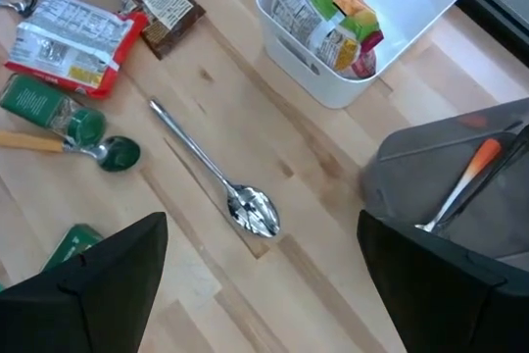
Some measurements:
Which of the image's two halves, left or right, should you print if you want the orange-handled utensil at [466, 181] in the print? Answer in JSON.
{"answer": "right"}
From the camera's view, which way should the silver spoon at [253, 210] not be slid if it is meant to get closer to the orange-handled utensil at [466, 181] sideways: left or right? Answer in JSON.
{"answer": "left"}
